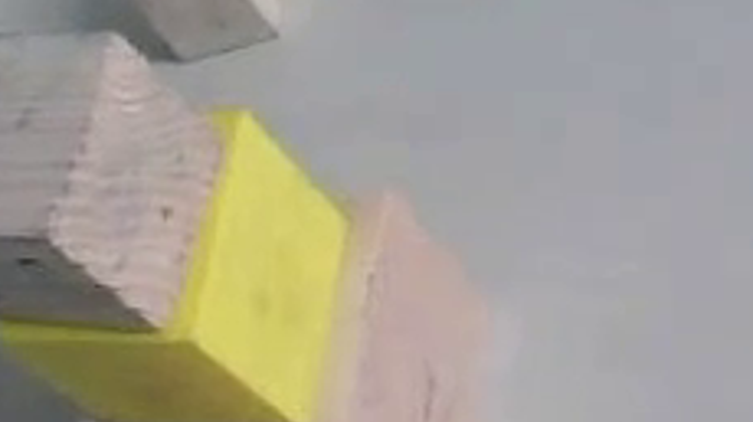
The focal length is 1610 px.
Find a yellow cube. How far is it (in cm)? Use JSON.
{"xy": [237, 358], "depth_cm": 37.1}
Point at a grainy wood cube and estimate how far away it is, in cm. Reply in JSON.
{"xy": [57, 175], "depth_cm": 32.8}
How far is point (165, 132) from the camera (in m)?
0.35
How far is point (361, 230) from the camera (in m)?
0.42
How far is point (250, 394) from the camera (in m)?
0.38
